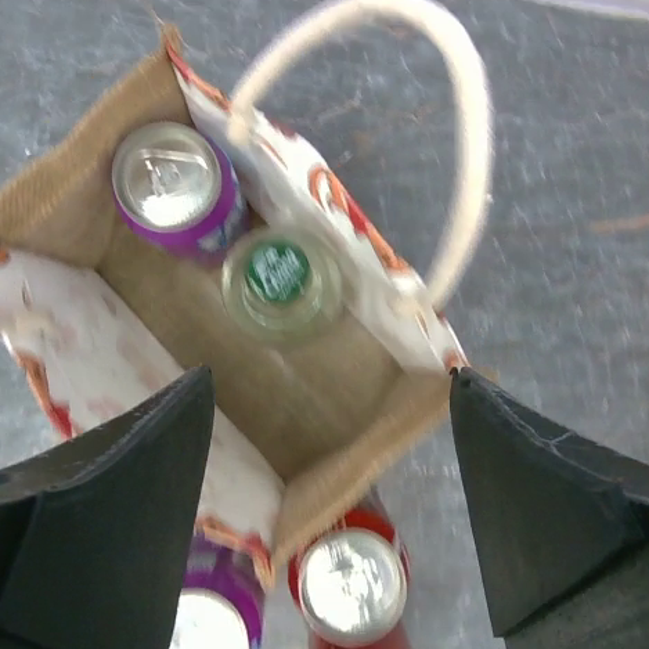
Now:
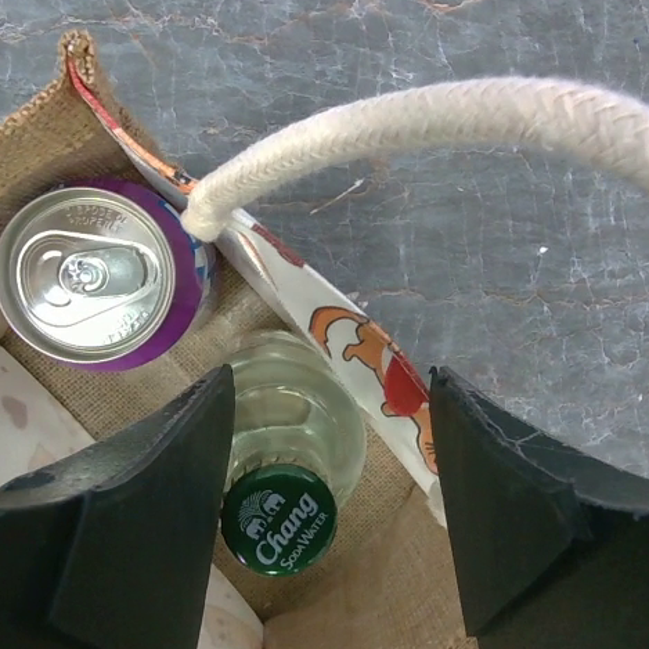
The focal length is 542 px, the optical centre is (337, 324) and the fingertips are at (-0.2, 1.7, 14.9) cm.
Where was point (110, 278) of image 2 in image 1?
[181, 180]
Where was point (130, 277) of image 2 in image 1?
[193, 179]
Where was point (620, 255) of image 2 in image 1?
[552, 201]
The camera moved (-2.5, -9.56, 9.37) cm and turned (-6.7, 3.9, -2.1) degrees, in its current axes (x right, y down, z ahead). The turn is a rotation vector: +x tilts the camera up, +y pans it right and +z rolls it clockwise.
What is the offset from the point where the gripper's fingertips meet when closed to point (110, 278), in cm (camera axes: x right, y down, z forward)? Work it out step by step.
In image 1: (181, 180)
Lens distortion: small
With the camera's turn undone = (181, 180) rotated by (6.7, -3.9, 2.1) degrees = (140, 99)
Parallax in y = 99 - 278 = -179 px
Pixels from centre = 99 - 324 = -225 px
Depth = (focal length · move down - pixels from centre · move ahead) / parallax = (542 · (-9.56) - (-225) · 9.37) / (-179) = (-5181.52 - (-2108.25)) / (-179) = -3073.27 / (-179) = 17.2 cm
Right of the camera = (x - centre x) · depth / focal length = (110 - 337) · 17.2 / 542 = -7.2 cm
Down from the camera = (y - centre y) · depth / focal length = (278 - 324) · 17.2 / 542 = -1.5 cm
Offset = (right, down, depth) - fingertips = (-7.2, -1.5, 17.2) - (-0.2, 1.7, 14.9) = (-7.0, -3.2, 2.3) cm
Would the fingertips close on that exact spot? no
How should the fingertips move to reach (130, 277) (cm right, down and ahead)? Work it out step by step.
In image 1: (193, 179)
Lens distortion: small
With the camera's turn undone = (193, 179) rotated by (6.7, -3.9, 2.1) degrees = (153, 98)
Parallax in y = 98 - 277 = -179 px
Pixels from centre = 98 - 324 = -226 px
Depth = (focal length · move down - pixels from centre · move ahead) / parallax = (542 · (-9.56) - (-226) · 9.37) / (-179) = (-5181.52 - (-2117.62)) / (-179) = -3063.9 / (-179) = 17.1 cm
Right of the camera = (x - centre x) · depth / focal length = (130 - 337) · 17.1 / 542 = -6.5 cm
Down from the camera = (y - centre y) · depth / focal length = (277 - 324) · 17.1 / 542 = -1.5 cm
Offset = (right, down, depth) - fingertips = (-6.5, -1.5, 17.1) - (-0.2, 1.7, 14.9) = (-6.3, -3.2, 2.2) cm
Would the fingertips close on that exact spot? no
